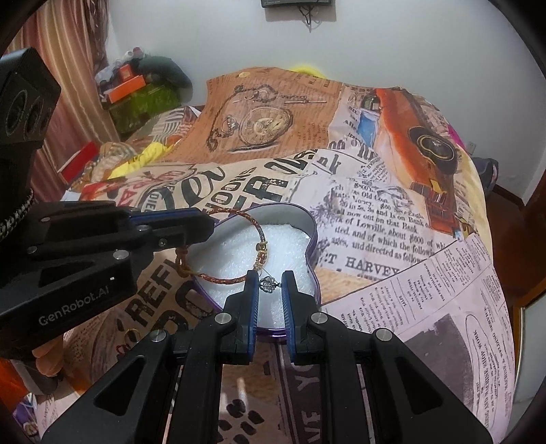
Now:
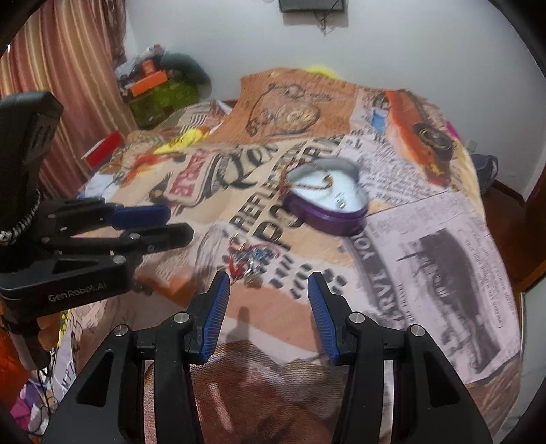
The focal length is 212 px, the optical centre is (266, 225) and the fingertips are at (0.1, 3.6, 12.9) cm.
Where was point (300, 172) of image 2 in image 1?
[228, 229]
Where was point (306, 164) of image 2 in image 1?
[239, 215]
